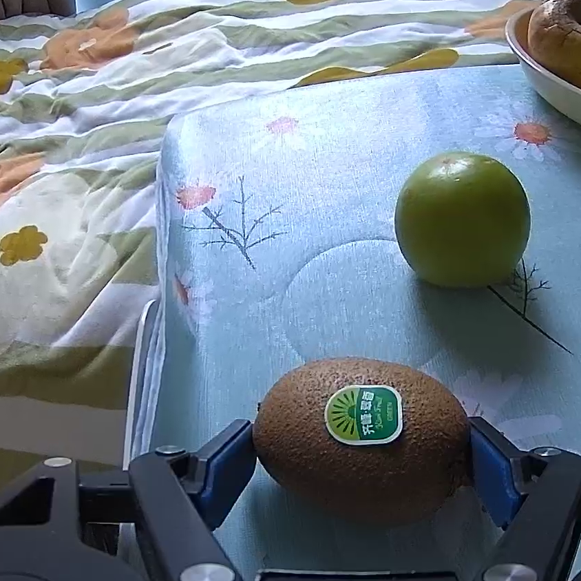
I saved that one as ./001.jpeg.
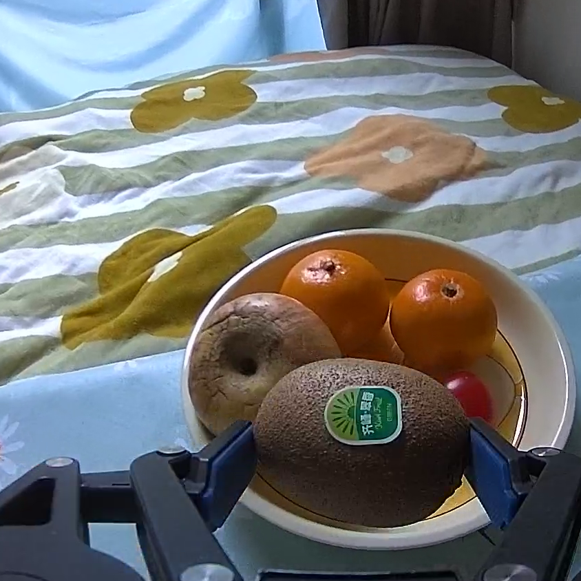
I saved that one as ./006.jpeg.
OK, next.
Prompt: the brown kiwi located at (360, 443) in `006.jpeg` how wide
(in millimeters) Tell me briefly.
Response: It measures about 58 mm.

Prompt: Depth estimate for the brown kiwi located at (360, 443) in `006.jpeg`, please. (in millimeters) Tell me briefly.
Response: Close to 125 mm.

